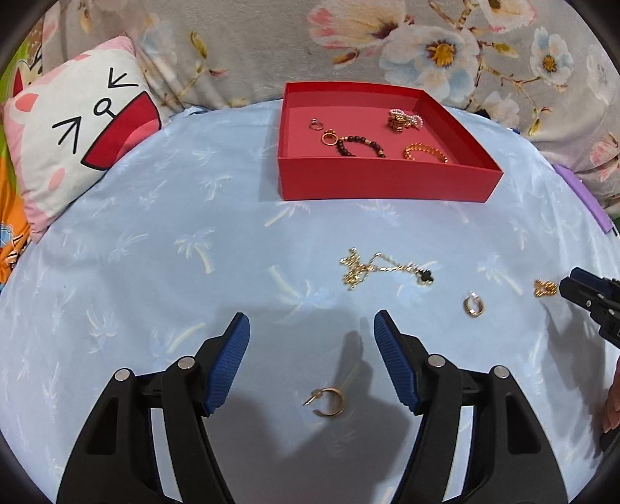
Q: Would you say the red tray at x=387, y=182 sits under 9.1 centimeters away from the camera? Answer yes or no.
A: No
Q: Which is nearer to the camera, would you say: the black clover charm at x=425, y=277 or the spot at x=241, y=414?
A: spot at x=241, y=414
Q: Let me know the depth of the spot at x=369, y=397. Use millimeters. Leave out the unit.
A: 112
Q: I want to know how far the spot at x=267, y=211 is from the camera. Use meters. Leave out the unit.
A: 0.213
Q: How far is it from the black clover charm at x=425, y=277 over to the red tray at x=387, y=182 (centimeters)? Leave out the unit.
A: 9.5
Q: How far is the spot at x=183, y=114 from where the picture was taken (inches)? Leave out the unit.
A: 16.2
